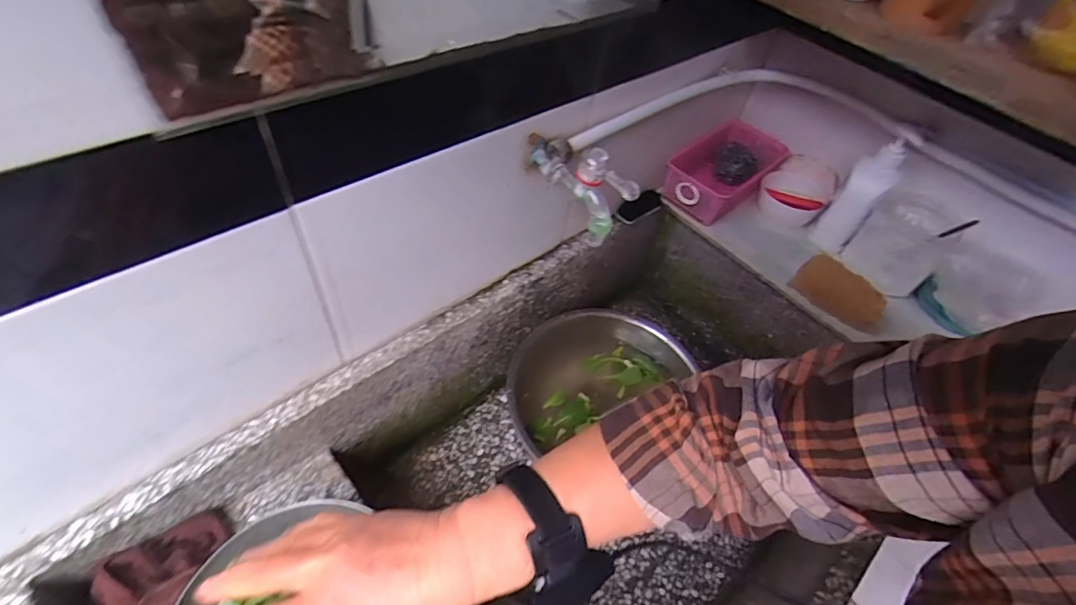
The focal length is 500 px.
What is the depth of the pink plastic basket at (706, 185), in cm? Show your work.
Opposite edges: (674, 203), (767, 134)
Real size ≈ 17.5 cm
Apparent size = √((767 − 674)² + (203 − 134)²) = 116 px
Depth = focal length × real size / apparent size = 500 × 17.5 / 116 = 75.4 cm
